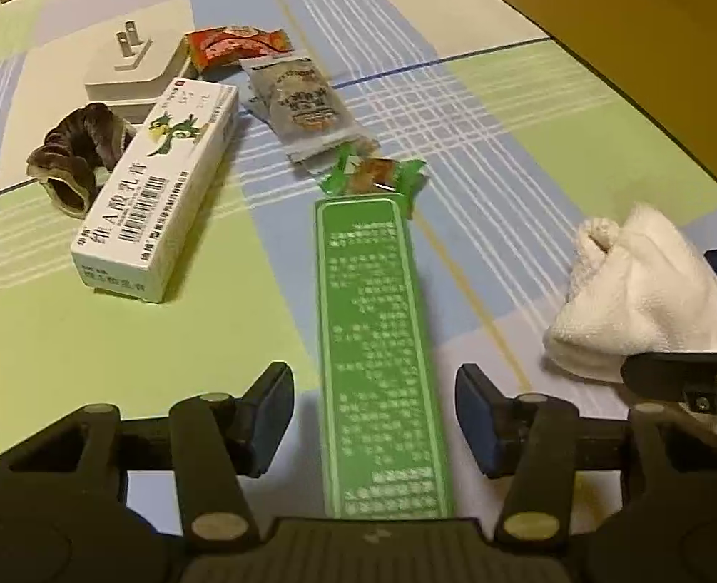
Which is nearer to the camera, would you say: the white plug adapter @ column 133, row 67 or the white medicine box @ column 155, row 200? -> The white medicine box
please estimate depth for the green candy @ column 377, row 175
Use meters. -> 0.239 m
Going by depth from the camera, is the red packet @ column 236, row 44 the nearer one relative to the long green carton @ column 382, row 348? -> No
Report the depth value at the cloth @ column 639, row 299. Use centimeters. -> 16.2 cm
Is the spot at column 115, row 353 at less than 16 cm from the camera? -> No
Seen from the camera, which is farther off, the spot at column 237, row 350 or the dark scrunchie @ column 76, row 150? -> The dark scrunchie @ column 76, row 150
